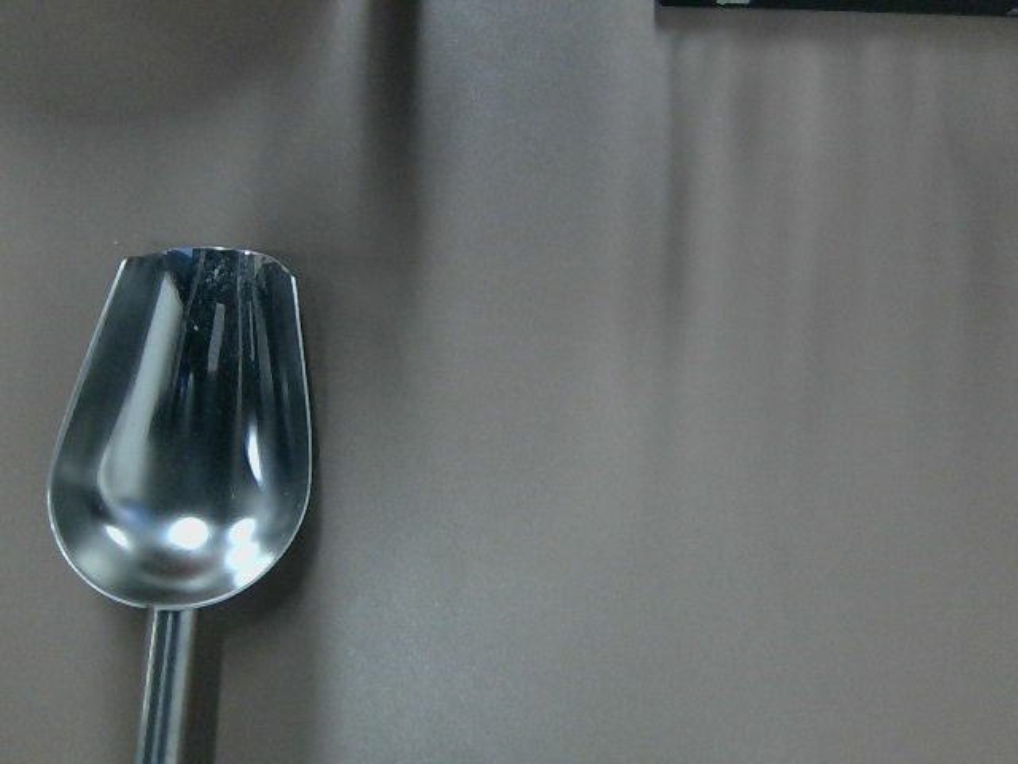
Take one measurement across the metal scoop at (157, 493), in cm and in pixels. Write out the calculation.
Physical size ~ 9.3 cm
Endpoints: (53, 457), (293, 541)
Apparent size = sqrt((293 - 53)**2 + (541 - 457)**2) = 254 px
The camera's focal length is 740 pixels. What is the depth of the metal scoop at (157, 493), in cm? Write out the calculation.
Depth = focal length * physical size / apparent size = 740 * 9.3 / 254 = 27.1 cm
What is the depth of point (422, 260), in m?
0.33
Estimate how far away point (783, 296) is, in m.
0.34
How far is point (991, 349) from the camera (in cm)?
35.1
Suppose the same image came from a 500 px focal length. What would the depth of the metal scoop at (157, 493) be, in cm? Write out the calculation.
Depth = focal length * physical size / apparent size = 500 * 9.3 / 254 = 18.3 cm
